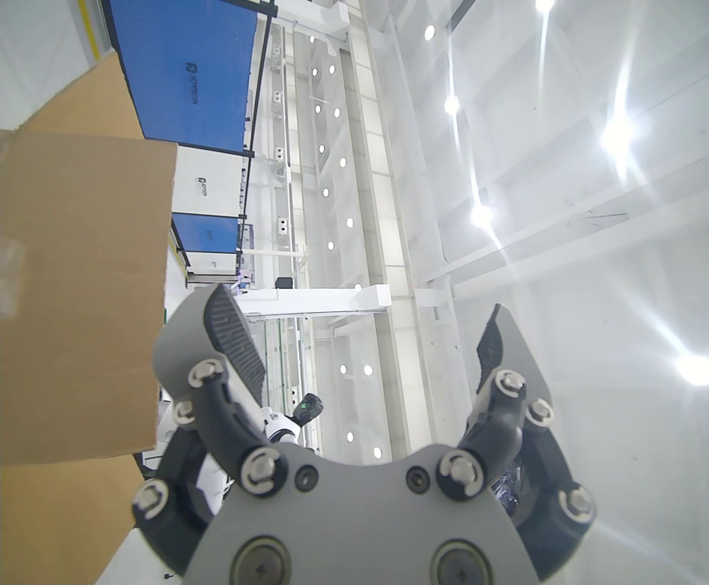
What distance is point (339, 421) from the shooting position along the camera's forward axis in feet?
22.749

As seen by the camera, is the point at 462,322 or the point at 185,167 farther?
the point at 462,322

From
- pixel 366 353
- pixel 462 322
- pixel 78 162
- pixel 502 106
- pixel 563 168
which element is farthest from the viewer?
pixel 366 353

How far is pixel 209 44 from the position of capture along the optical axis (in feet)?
5.895

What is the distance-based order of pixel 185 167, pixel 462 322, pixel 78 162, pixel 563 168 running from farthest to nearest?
pixel 462 322 > pixel 563 168 > pixel 185 167 > pixel 78 162

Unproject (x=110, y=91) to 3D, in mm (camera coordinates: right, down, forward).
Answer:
(-256, -203, 243)

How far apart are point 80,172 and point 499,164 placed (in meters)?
5.049

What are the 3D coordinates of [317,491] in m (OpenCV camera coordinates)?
(-0.010, 0.042, 0.054)

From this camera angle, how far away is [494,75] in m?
4.082

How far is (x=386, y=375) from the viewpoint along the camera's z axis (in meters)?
6.155

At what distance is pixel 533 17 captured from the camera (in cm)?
340.3

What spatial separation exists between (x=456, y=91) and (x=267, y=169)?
15.893 feet

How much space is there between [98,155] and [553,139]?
4.714 metres

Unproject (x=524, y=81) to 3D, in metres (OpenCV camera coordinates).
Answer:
(2.377, -3.124, 3.682)

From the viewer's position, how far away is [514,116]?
3874mm

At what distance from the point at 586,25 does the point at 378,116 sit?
4293 mm

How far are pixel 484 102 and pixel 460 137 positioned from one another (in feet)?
2.111

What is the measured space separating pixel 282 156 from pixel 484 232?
5.603 m

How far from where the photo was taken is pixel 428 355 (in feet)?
19.472

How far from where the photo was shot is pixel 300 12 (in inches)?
225.01

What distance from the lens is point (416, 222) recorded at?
5.886m

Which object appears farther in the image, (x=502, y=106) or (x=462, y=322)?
(x=462, y=322)

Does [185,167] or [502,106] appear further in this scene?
[502,106]
